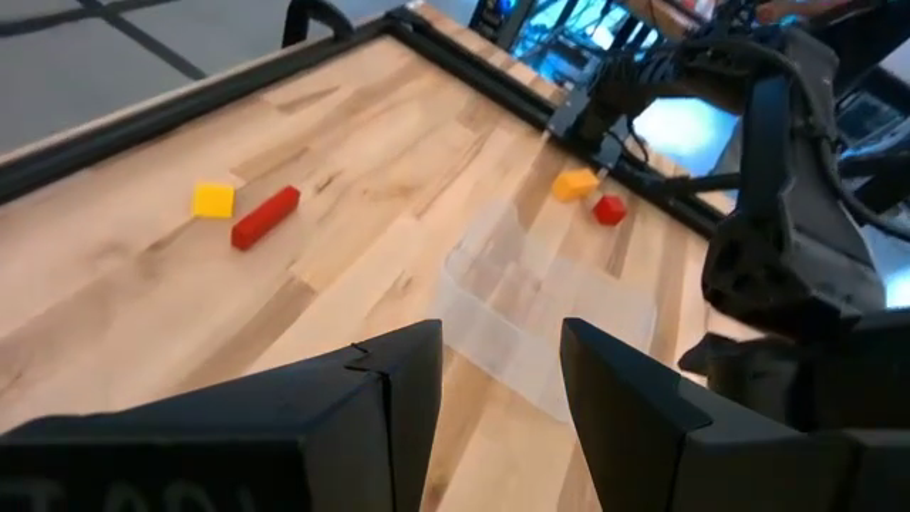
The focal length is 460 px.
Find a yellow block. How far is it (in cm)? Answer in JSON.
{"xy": [576, 184], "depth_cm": 63.2}
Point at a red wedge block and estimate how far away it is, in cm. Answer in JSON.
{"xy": [276, 208], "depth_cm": 42.0}
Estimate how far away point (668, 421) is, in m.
0.06
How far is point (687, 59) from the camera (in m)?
0.42
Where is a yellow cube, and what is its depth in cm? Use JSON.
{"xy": [213, 196], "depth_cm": 41.2}
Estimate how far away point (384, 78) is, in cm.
66.0
